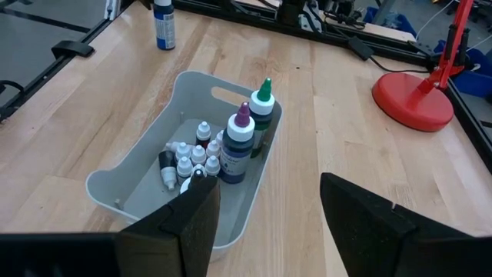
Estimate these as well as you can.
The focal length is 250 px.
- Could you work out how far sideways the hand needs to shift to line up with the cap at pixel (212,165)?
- 5.0 centimeters left
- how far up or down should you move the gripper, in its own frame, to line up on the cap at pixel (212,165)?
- 6.9 centimeters down
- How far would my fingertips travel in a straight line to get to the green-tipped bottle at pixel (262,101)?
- ~17.1 centimeters
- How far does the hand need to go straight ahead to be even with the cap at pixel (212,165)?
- ~15.7 centimeters
